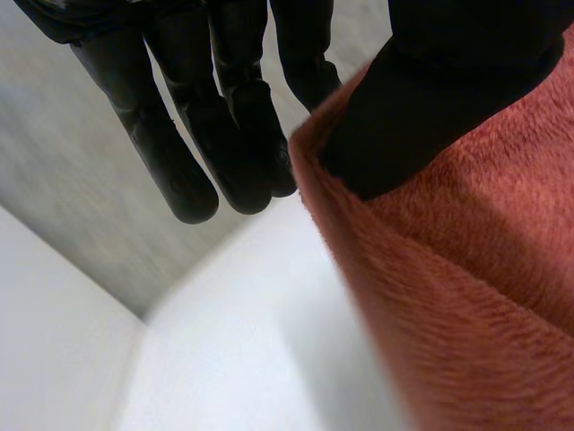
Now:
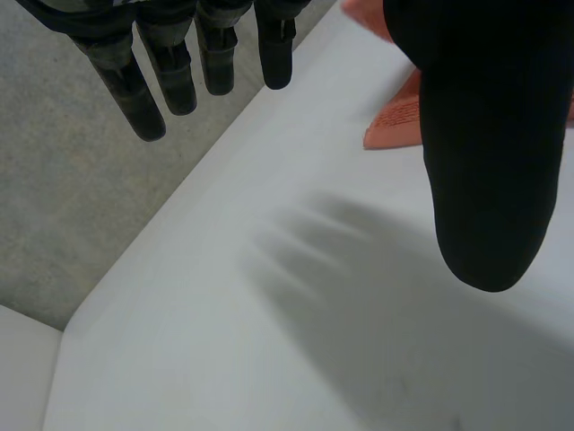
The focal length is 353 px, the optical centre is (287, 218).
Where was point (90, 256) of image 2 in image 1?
[179, 255]
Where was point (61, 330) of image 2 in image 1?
[139, 316]
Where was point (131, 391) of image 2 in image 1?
[209, 411]
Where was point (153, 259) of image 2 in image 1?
[241, 274]
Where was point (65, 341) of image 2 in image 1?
[145, 332]
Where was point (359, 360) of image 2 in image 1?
out of view
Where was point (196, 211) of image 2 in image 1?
[291, 233]
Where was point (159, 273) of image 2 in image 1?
[247, 290]
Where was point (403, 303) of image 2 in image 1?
out of view
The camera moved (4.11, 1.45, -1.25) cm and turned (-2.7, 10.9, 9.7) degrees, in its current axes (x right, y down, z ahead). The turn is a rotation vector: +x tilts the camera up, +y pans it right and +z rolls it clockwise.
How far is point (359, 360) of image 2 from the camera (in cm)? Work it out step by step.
Same point in image 1: out of view, so can't triangulate
Estimated depth ≈ 16.4 cm
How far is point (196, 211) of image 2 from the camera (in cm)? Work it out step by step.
Same point in image 1: (291, 233)
Lens distortion: small
With the camera's turn undone = (291, 233) rotated by (2.7, -10.9, -9.7) degrees = (225, 221)
Parallax in x = 225 - 196 = 29 px
Pixels from centre = 225 - 287 = -62 px
Depth = (focal length × move right - pixels from centre × move ahead) / parallax = (353 × 4.11 - (-62) × (-1.25)) / 29 = (1450.83 - 77.5) / 29 = 1373.33 / 29 = 47.4 cm
